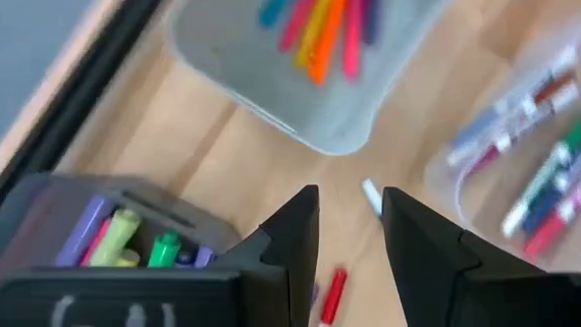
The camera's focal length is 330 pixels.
Input: How should the jaws travel relative to themselves to get to the red marker at <331, 302>?
Output: 0.6cm left, 15.7cm down, 11.5cm forward
Input: can u tell if the orange marker at <322, 51> is left or right of gripper
Output: left
Input: How much further along its pointing direction must the tool tip go to reach the level of the purple marker at <98, 210>?
Output: 9.9cm
Input: What left-right and up-down translation of the end effector aligns it with the purple marker at <98, 210>, leaving depth alone?
Output: 16.7cm left, 6.2cm down
Input: What's the approach distance from the fingertips to the orange marker at <322, 51>?
Output: 17.5cm
